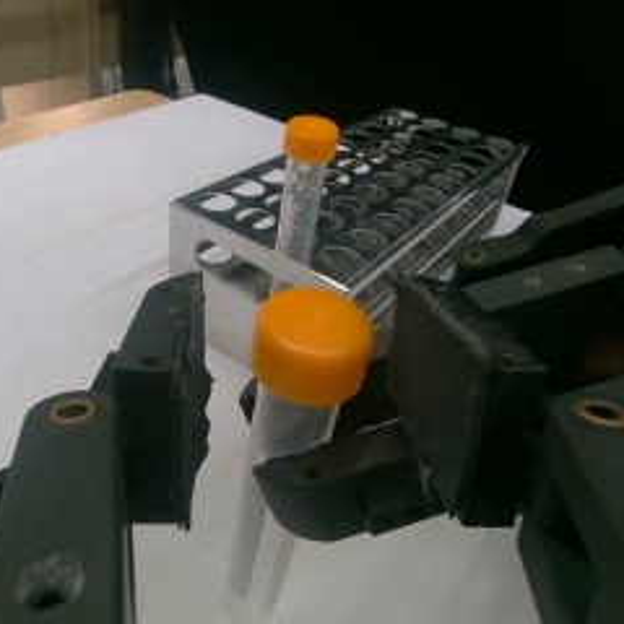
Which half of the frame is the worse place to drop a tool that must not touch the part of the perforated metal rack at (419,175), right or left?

right

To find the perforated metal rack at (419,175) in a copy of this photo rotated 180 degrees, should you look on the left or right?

left

